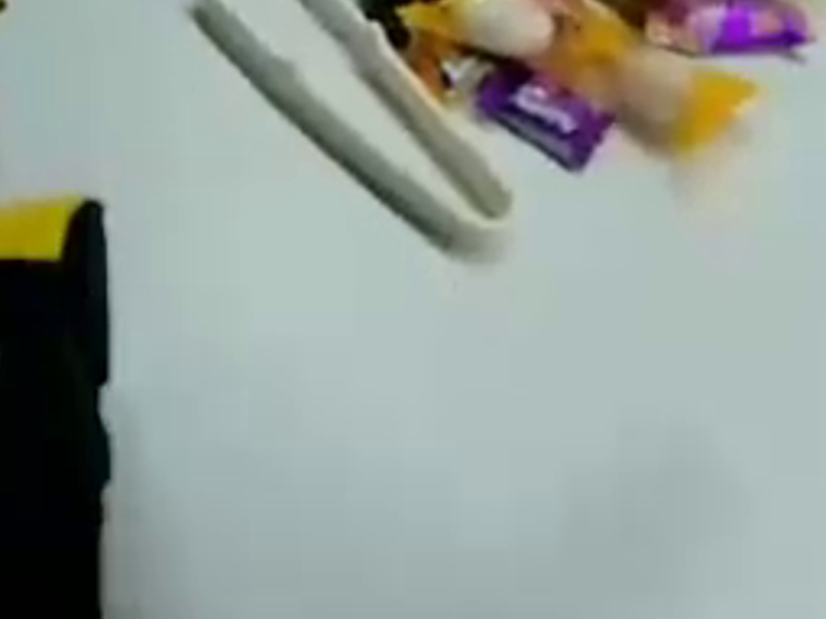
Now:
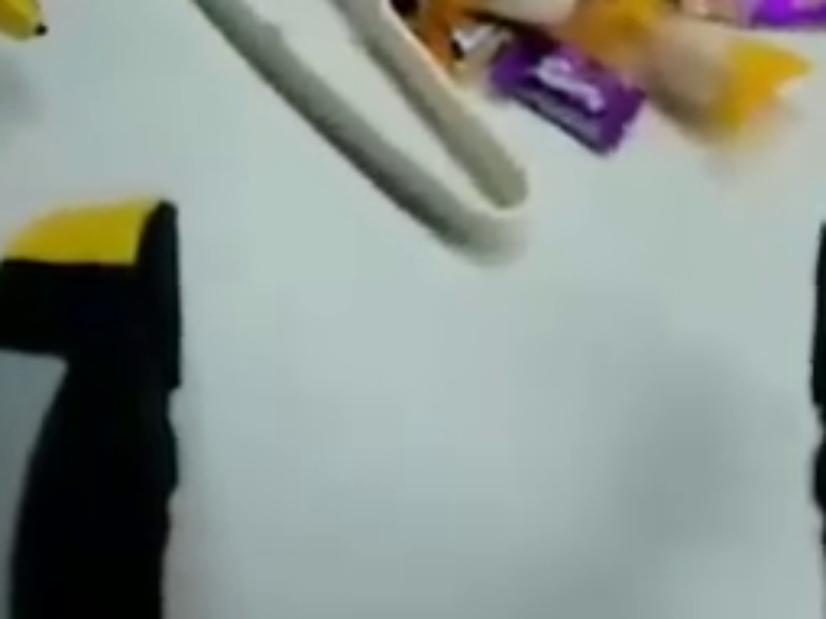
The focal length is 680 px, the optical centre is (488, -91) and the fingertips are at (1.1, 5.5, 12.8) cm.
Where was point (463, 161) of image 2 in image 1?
[453, 177]
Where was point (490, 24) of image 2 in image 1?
[474, 56]
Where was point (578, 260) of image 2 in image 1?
[554, 268]
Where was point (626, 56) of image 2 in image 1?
[595, 84]
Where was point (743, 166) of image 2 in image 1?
[702, 182]
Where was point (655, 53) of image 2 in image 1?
[622, 80]
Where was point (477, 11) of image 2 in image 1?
[463, 45]
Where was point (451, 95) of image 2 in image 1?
[441, 119]
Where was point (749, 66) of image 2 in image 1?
[708, 91]
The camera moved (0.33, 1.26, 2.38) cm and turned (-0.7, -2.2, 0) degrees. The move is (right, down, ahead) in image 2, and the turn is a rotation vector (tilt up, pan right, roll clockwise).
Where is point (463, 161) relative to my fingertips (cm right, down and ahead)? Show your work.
In image 1: (453, 177)
Lens distortion: too large to triangulate
Depth ~ 16.8 cm
Right of the camera ~ -0.6 cm
Down from the camera ~ 6.5 cm
Offset = (right, down, depth) - fingertips = (-0.6, 6.5, 16.8) - (1.1, 5.5, 12.8) = (-1.7, 1.0, 4.0) cm
Between the fingers? no
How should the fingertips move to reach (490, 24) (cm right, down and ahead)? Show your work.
In image 1: (474, 56)
Lens distortion: too large to triangulate
Depth ~ 20.0 cm
Right of the camera = (x - centre x) * depth / focal length = (490 - 488) * 20.0 / 680 = 0.1 cm
Down from the camera = (y - centre y) * depth / focal length = (24 - (-91)) * 20.0 / 680 = 3.4 cm
Offset = (right, down, depth) - fingertips = (0.1, 3.4, 20.0) - (1.1, 5.5, 12.8) = (-1.0, -2.1, 7.2) cm
Between the fingers? no
